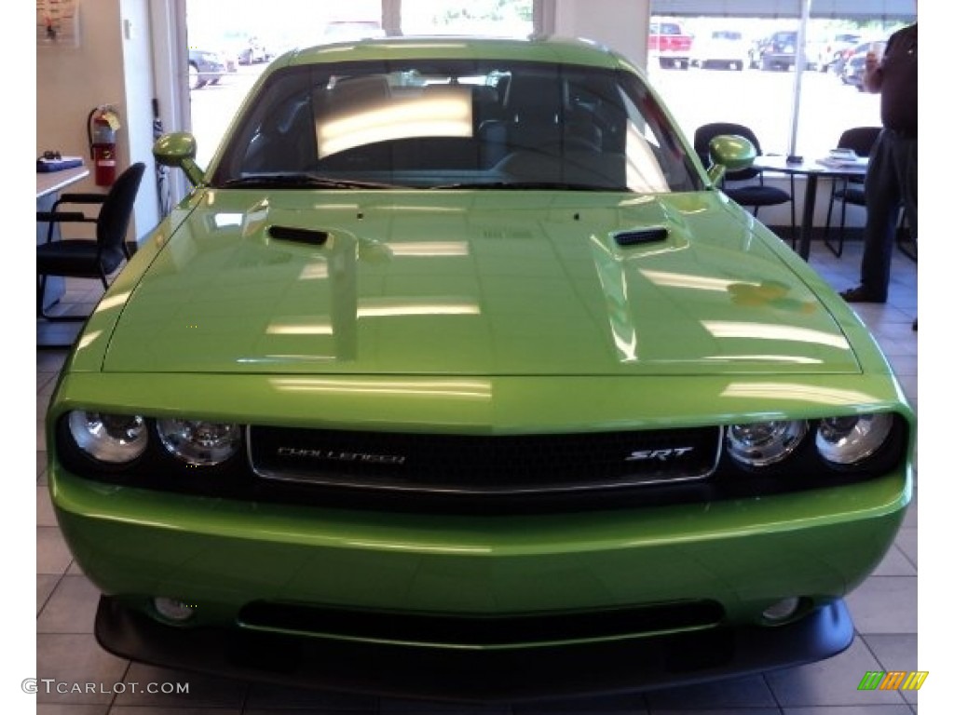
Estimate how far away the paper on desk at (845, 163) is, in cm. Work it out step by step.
Opposite edges: (818, 161), (866, 163)
Real size ≈ 31.2 cm
Size in pixels = sqrt((866 - 818)^2 + (163 - 161)^2) = 48 px
Focal length ≈ 1000 px
Depth = focal length * real size / size in pixels = 1000 * 31.2 / 48 = 650.0 cm
